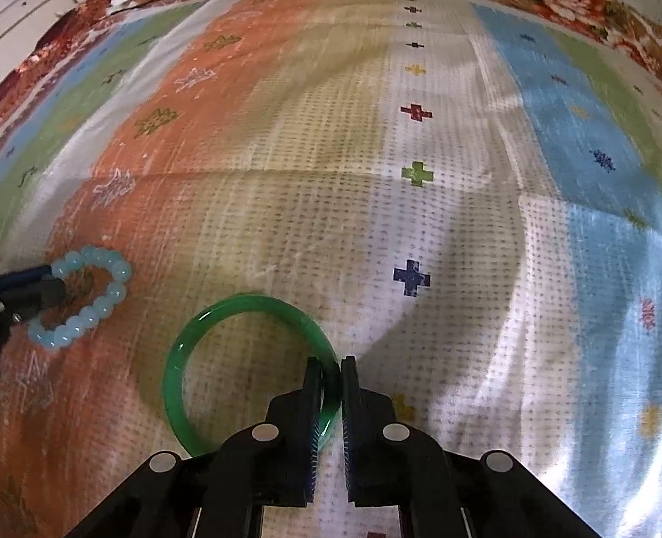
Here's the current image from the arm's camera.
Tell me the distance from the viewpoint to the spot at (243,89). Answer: around 8.4 inches
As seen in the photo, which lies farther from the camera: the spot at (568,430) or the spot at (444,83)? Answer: the spot at (444,83)
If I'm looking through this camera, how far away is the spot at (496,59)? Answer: around 8.9 inches
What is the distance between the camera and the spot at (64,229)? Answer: around 6.6 inches
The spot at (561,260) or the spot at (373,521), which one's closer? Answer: the spot at (373,521)
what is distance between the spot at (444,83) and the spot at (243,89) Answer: around 5.7 inches
